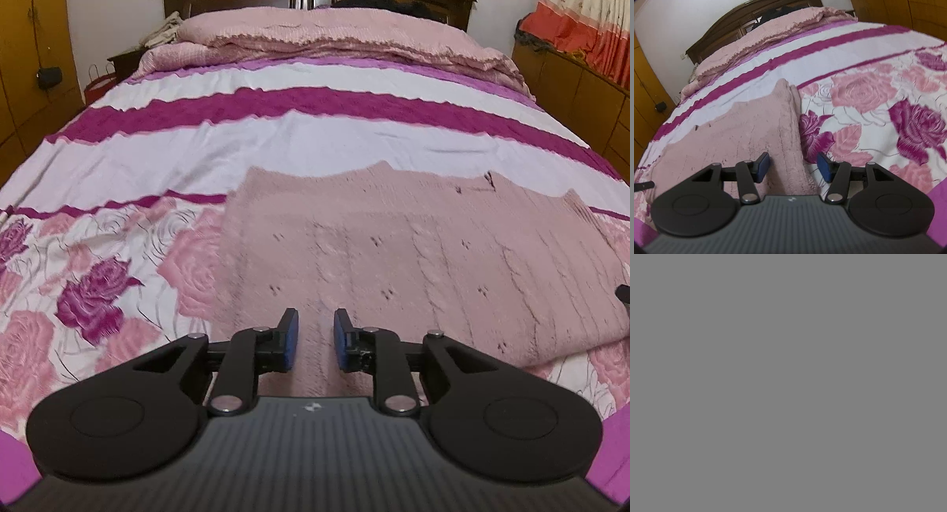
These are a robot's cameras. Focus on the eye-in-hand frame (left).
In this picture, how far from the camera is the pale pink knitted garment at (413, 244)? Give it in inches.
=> ~9.5 in
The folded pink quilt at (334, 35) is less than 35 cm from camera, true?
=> no
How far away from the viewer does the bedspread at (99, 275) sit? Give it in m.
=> ~0.208 m
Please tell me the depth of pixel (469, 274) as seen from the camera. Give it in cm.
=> ~21.1 cm
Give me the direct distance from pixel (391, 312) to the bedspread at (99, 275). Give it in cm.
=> ~24.5 cm
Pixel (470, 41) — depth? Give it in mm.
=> ~1082 mm
